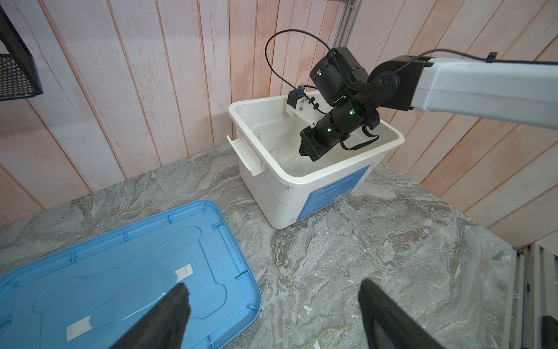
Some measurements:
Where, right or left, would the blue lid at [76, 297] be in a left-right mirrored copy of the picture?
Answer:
right
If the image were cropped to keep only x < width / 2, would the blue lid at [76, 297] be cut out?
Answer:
no
